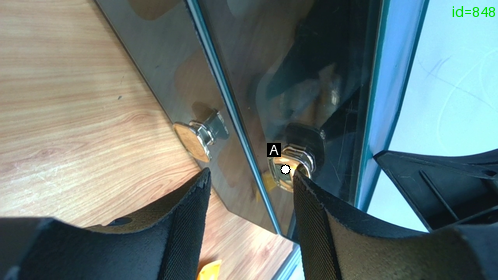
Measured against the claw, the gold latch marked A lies right.
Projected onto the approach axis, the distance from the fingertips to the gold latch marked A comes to 0.4 inches.
